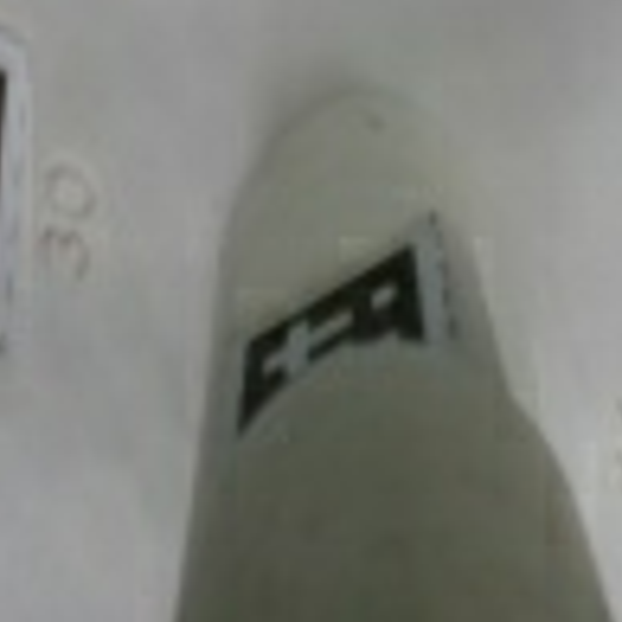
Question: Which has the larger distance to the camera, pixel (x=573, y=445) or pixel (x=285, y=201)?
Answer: Pixel (x=573, y=445)

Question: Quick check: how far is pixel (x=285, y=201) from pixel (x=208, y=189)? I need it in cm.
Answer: 1.7 cm

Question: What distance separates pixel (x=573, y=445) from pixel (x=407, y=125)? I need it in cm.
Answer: 3.9 cm

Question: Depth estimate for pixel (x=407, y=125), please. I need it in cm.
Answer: 14.0 cm

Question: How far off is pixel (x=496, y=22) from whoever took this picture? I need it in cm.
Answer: 14.0 cm

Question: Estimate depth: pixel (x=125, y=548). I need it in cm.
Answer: 15.5 cm

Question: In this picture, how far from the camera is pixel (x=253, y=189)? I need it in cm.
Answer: 14.1 cm

